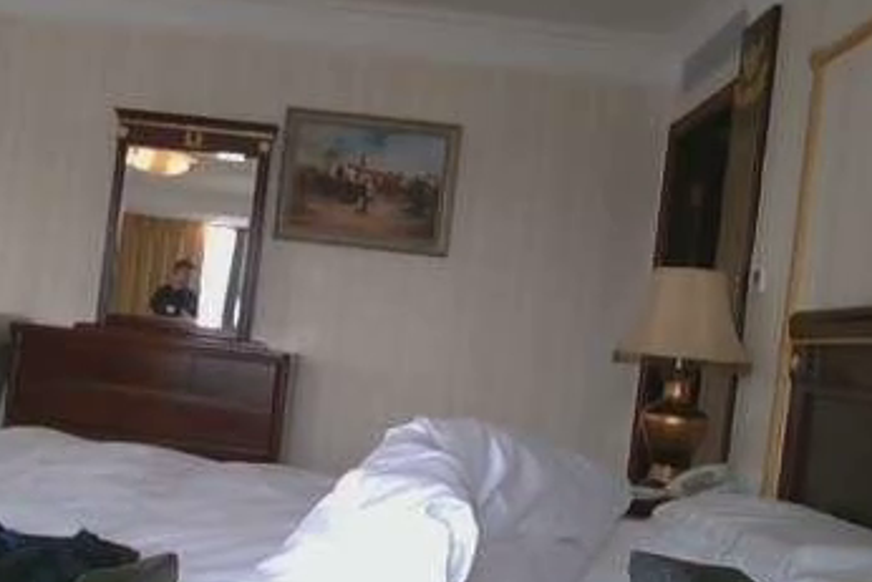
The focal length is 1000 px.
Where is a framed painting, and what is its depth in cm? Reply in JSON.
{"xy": [366, 182], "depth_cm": 443.3}
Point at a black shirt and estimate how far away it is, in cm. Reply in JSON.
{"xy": [172, 301], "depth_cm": 443.7}
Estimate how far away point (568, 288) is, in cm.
442.3
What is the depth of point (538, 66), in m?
4.425
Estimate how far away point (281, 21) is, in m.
4.442
